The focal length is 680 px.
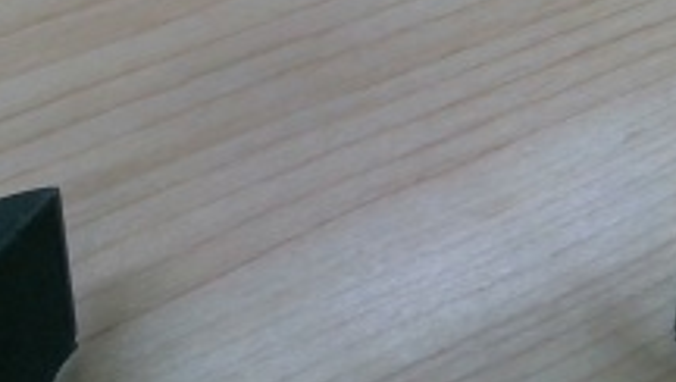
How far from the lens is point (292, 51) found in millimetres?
129

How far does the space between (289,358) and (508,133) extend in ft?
0.181

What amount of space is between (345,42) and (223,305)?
5.6cm

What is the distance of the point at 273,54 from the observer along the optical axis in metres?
0.129

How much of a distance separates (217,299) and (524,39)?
0.250 feet

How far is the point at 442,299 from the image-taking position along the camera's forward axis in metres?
0.108

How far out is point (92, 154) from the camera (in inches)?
4.62

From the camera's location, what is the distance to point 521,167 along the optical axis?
4.70 inches

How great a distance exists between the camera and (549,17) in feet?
0.443

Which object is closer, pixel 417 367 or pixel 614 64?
pixel 417 367

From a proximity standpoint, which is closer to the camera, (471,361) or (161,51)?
(471,361)

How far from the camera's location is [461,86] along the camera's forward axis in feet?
0.416

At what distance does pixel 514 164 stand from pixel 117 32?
7.9cm

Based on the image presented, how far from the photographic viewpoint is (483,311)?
10.7cm

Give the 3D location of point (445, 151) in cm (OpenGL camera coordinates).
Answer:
(1.9, 0.7, -12.0)

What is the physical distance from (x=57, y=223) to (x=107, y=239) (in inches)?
1.16

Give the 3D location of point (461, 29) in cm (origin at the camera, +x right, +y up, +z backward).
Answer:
(2.4, 3.1, -13.3)

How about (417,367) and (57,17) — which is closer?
(417,367)

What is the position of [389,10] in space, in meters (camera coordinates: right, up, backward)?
(0.010, 0.036, -0.135)

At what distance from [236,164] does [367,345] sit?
3.8 centimetres

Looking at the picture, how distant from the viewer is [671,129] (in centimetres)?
12.4
